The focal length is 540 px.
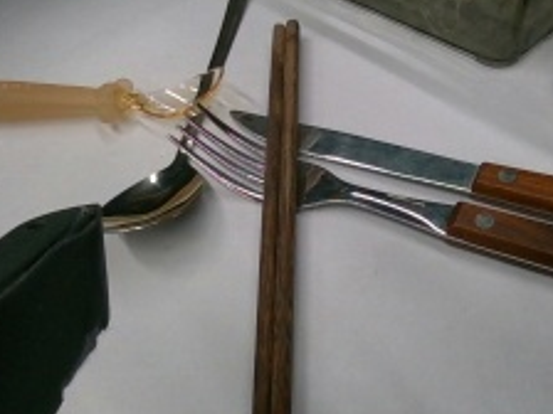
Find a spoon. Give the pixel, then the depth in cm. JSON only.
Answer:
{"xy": [156, 193], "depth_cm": 19.1}

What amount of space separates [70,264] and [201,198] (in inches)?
4.81

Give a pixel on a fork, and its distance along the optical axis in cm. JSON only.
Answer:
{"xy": [314, 186], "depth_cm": 19.2}

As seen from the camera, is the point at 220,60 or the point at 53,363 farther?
the point at 220,60

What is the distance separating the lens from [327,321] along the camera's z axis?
16.2cm

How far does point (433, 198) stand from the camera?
0.595 feet

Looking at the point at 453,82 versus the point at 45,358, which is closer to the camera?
the point at 45,358

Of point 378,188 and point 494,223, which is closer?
point 494,223

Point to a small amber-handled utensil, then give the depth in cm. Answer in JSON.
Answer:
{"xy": [38, 99], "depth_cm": 24.4}

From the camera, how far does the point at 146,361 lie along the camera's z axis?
0.537 ft

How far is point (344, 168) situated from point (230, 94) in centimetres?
7.2

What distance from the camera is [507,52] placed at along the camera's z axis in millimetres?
215

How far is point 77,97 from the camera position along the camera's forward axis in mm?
242

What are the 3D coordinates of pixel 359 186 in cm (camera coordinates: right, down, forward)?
(3.0, -0.8, 19.1)

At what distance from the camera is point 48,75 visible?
0.278m

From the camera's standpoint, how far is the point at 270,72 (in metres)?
0.238

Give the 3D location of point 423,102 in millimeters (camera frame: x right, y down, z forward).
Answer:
(61, -43, 216)

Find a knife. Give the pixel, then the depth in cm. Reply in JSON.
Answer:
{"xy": [366, 154], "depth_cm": 19.8}

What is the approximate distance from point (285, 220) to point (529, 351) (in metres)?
0.083

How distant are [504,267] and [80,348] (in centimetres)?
12.6

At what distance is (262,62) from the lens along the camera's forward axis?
0.253 metres
